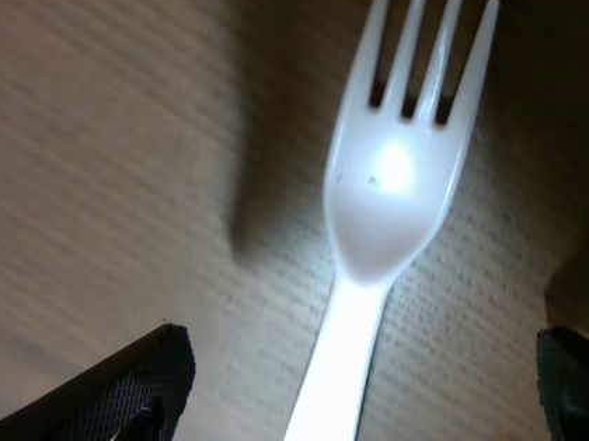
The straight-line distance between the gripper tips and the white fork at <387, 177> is 0.037 m.
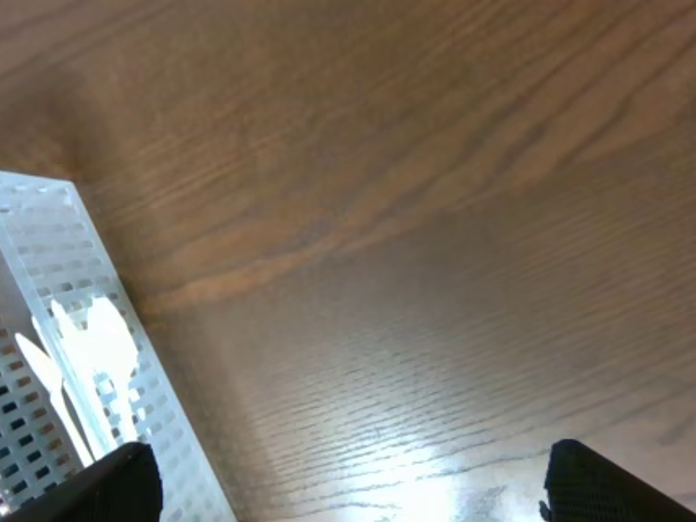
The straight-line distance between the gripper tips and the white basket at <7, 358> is 0.393 m.
